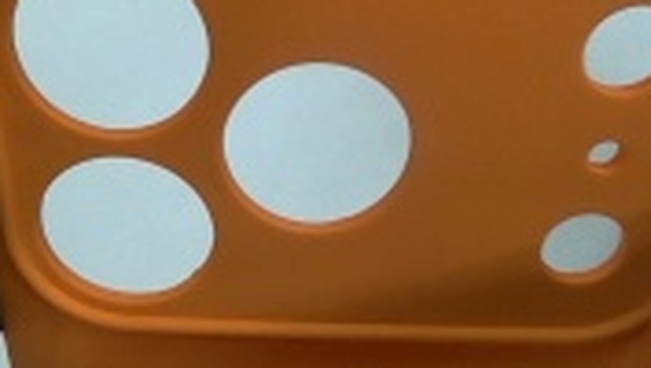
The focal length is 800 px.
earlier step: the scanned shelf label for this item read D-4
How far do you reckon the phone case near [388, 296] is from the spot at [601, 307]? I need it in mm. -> 22
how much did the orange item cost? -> can't tell from the photo
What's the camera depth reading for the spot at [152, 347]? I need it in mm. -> 87
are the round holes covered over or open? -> open
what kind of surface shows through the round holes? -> a plain, pale whitish one
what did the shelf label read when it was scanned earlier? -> D-4
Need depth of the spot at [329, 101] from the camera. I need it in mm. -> 336
